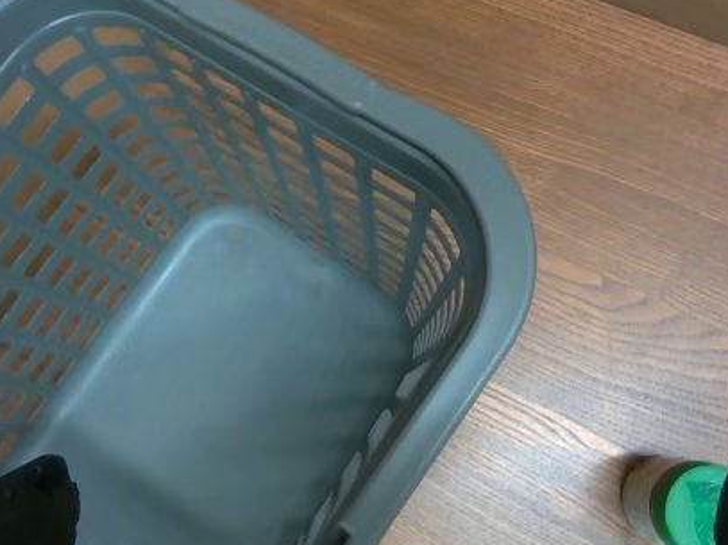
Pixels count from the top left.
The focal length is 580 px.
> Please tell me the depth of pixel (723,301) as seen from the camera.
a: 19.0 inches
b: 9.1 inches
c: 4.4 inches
a
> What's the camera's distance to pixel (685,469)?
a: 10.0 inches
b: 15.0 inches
b
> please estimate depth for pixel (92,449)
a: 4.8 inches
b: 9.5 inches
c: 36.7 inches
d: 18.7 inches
d
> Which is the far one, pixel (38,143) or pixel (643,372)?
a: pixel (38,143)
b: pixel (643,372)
b
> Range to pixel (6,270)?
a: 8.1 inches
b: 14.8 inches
b
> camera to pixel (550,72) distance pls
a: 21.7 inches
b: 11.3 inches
a
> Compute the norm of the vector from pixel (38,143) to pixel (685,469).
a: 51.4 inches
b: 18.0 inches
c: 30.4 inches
b
